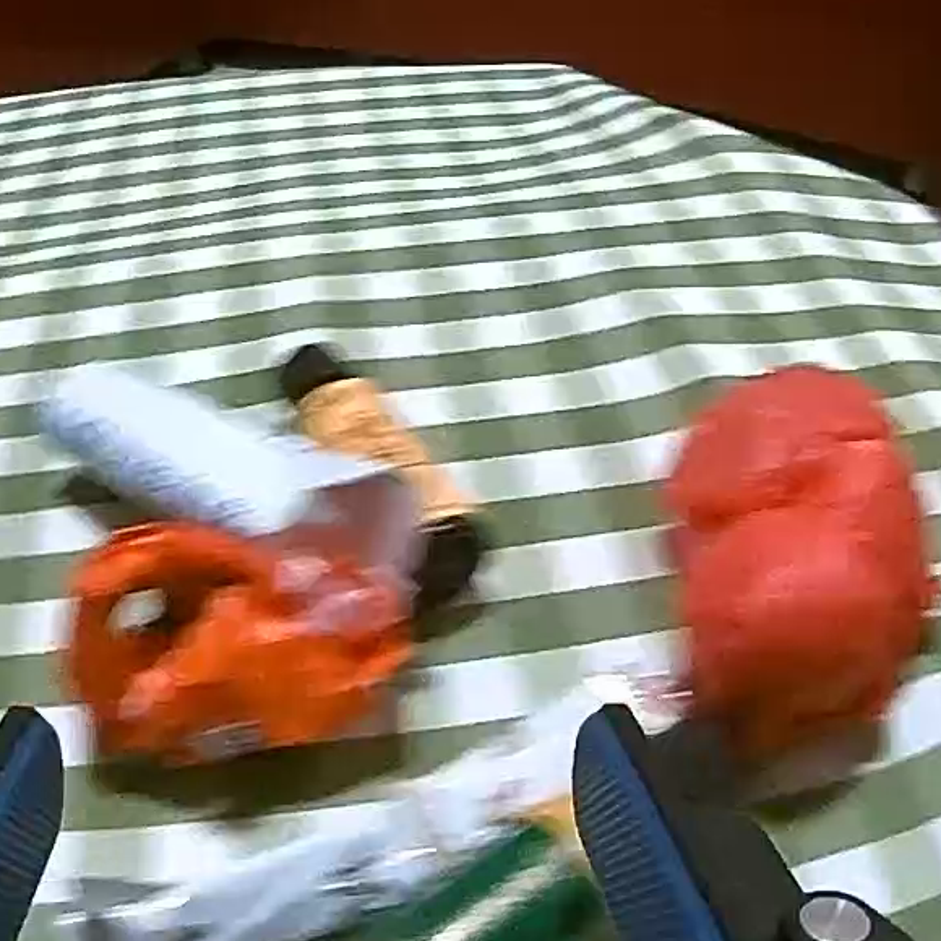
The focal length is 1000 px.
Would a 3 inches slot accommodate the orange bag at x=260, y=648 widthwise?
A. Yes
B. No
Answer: A.
